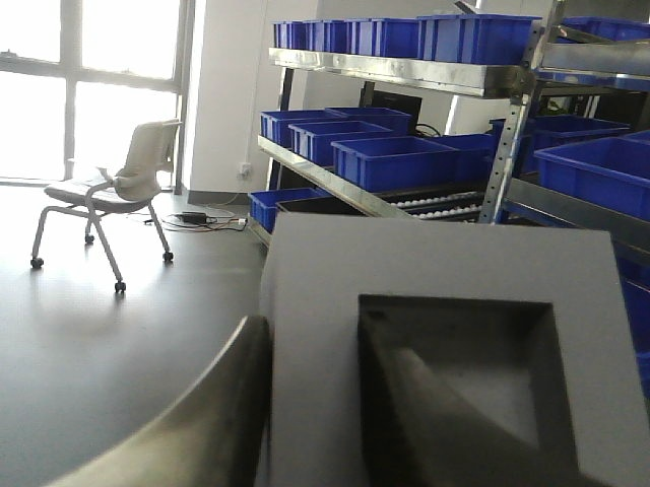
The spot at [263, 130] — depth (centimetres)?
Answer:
306.8 cm
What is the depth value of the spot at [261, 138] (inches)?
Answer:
123.4 in
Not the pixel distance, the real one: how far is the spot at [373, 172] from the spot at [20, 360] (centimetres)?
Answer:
151.1 cm
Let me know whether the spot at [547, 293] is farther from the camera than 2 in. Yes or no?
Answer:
Yes
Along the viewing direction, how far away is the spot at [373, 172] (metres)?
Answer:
2.030 m
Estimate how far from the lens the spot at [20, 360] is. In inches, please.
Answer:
73.9 in
